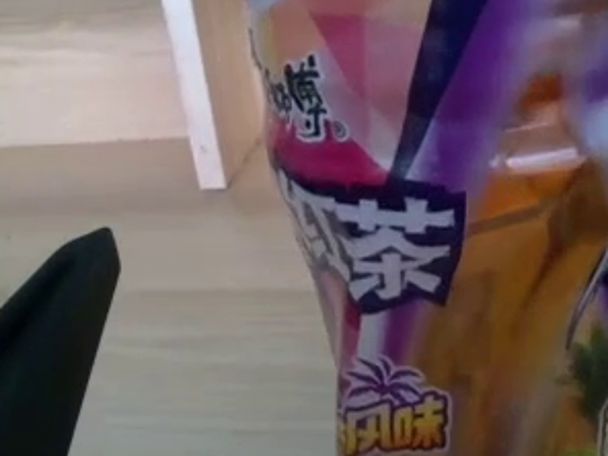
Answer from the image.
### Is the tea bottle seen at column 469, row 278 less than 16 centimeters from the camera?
yes

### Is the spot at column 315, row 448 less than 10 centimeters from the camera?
no

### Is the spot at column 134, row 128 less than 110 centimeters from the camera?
yes

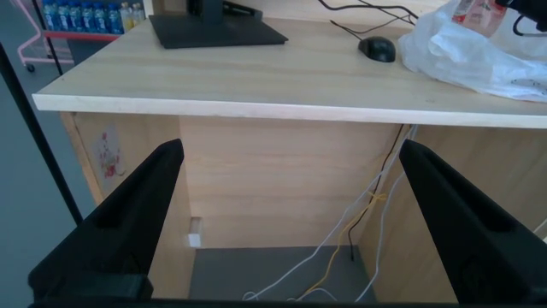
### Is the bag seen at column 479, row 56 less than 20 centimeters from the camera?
no

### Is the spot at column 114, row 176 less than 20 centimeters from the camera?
no

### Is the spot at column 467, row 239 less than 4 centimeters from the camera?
no

